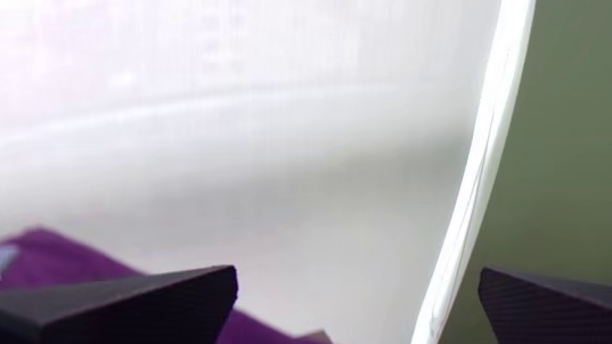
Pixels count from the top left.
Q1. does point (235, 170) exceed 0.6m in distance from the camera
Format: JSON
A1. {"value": false}

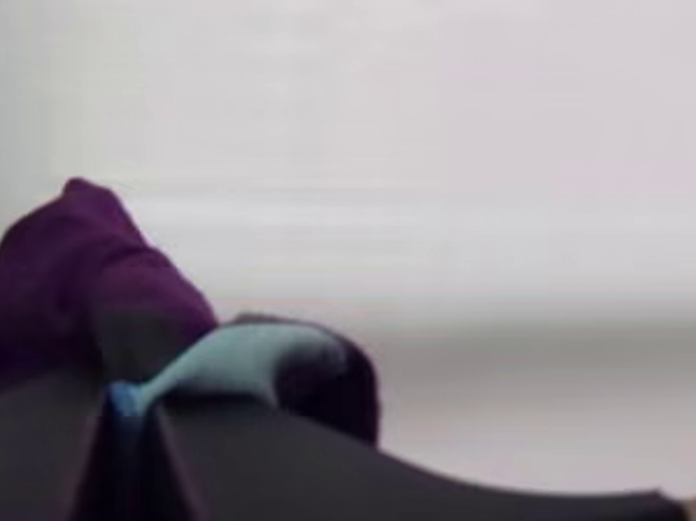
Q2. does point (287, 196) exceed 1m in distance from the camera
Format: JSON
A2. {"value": false}

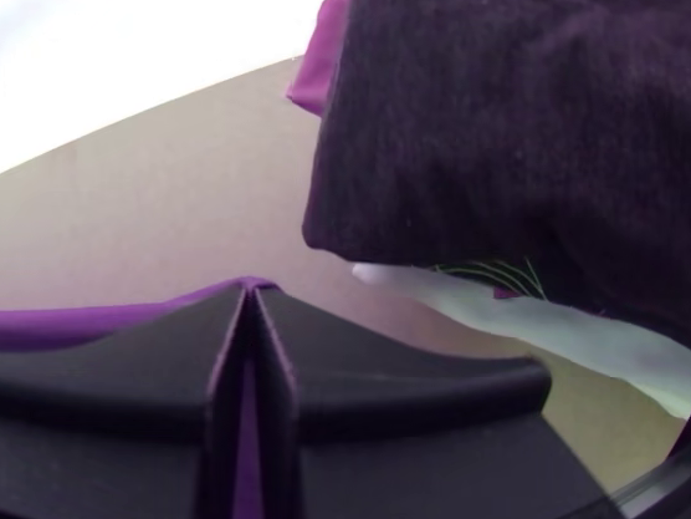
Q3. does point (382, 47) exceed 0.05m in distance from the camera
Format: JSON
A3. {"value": true}

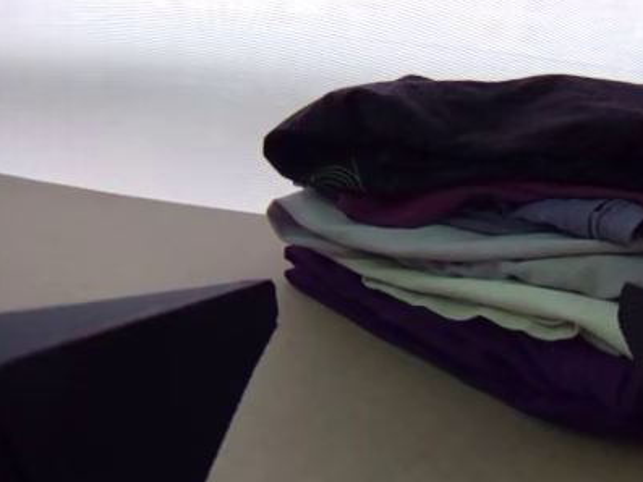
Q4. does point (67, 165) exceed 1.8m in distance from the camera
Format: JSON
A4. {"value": false}

